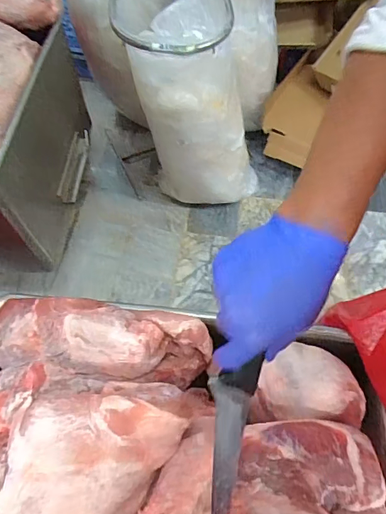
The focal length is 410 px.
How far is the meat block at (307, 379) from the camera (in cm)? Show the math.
Opposite edges: (251, 401), (366, 401)
Actual span ~ 16.0 cm
Span in pixels = 366 - 251 = 115 px
Depth = focal length * actual span / span in pixels = 410 * 16.0 / 115 = 57.0 cm
